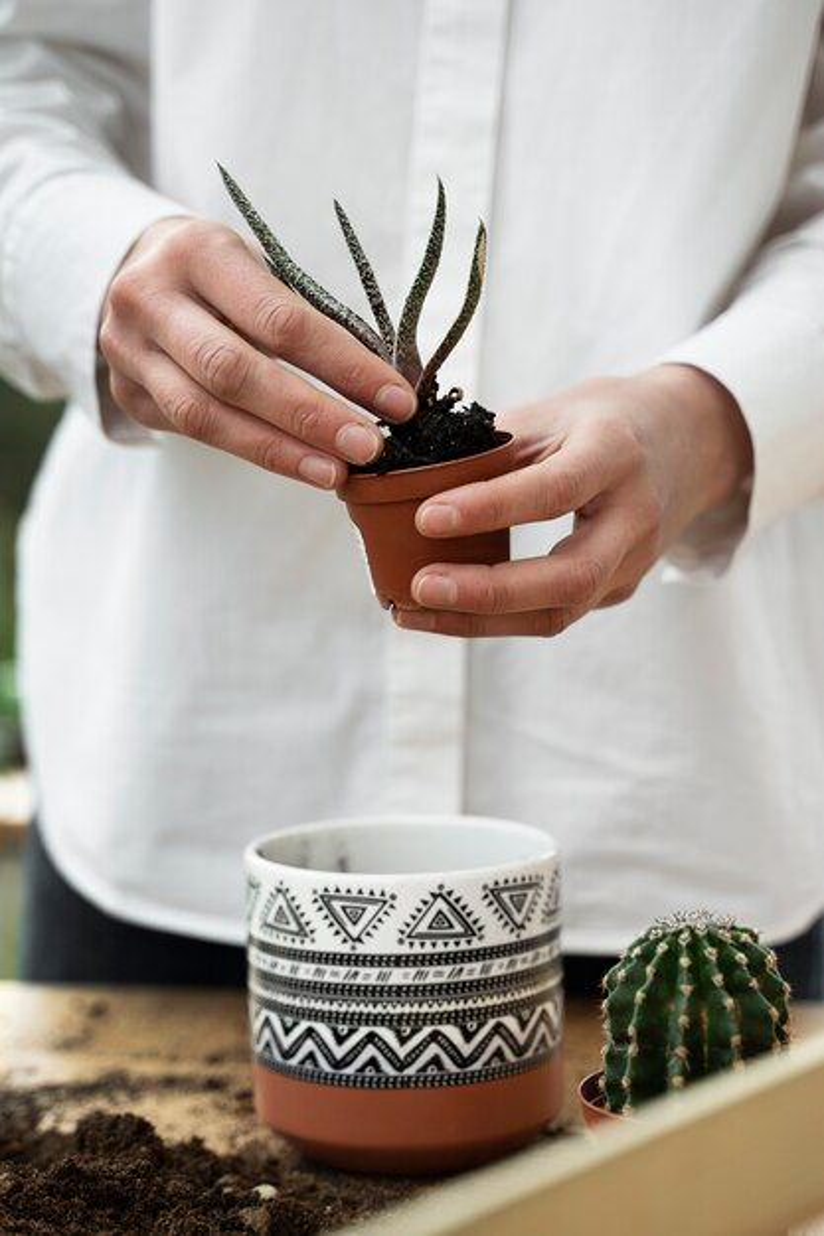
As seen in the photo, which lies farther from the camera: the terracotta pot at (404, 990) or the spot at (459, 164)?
It would be the spot at (459, 164).
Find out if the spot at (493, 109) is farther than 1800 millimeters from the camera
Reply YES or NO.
NO.
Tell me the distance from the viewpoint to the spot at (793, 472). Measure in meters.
That's 0.981 meters.
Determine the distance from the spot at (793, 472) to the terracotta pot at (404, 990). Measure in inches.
About 10.6 inches.
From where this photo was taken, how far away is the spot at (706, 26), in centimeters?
About 103.1 centimeters.
